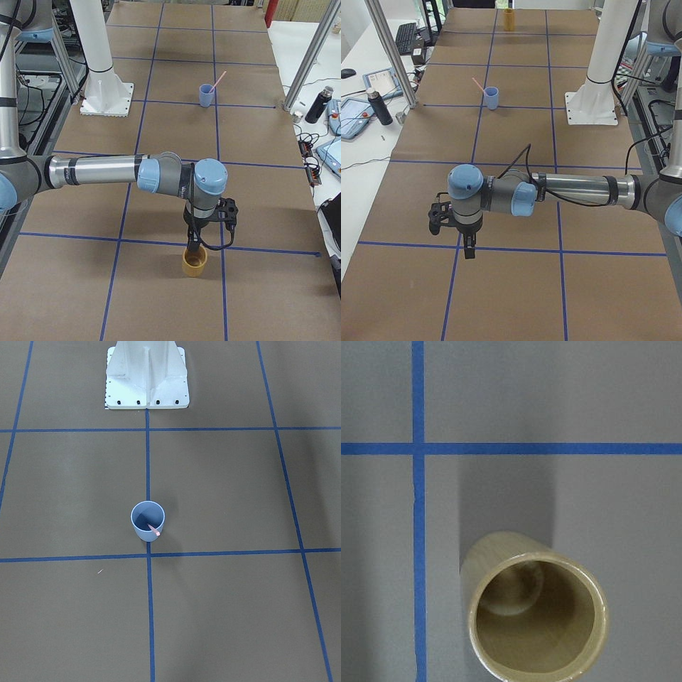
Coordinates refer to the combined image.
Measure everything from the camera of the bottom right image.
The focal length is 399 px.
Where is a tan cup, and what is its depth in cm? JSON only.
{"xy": [537, 609], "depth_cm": 33.3}
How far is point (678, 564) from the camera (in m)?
0.36
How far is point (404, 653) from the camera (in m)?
0.35
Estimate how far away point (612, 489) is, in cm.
34.8
